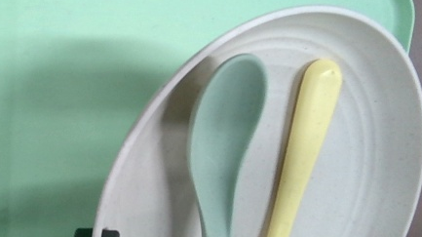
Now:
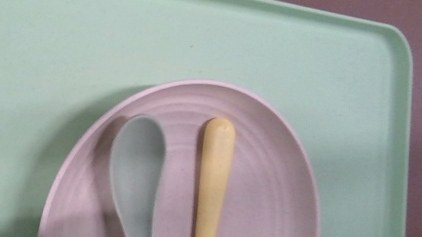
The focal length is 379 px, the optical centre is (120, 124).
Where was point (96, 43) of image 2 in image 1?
out of view
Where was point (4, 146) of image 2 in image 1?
[39, 76]
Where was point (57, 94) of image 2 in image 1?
[85, 32]
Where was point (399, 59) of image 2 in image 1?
[402, 17]
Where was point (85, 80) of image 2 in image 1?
[110, 21]
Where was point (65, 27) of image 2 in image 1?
out of view
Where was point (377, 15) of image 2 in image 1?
out of view
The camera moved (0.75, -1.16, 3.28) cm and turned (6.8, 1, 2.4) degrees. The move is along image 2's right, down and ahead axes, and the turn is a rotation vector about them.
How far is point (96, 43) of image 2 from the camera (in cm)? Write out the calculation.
Match in image 1: out of view, so can't triangulate
Depth ≈ 22.4 cm
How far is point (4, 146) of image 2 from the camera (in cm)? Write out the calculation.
Match in image 1: (39, 76)
Lens distortion: small
Corrected for the turn = (39, 76) rotated by (-6.8, -1, -2.4) degrees = (32, 125)
Disparity in x = 32 − 4 = 28 px
Pixels from centre = 32 − 120 = -88 px
Depth = (focal length × move right − pixels from centre × move ahead) / disparity = (379 × 0.75 − (-88) × 3.28) / 28 = (284.25 − (-288.64)) / 28 = 572.89 / 28 = 20.5 cm
